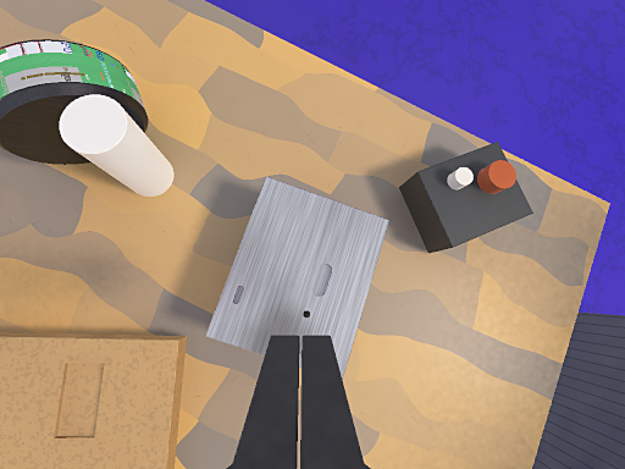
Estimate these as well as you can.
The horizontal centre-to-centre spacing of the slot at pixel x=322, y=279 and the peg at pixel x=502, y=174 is 143 millimeters.
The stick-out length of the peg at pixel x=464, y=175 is 11 millimeters.
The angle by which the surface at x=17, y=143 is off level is 90°.
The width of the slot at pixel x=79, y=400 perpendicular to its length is 23 millimeters.
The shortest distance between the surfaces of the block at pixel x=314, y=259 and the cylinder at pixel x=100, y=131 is 71 millimeters.
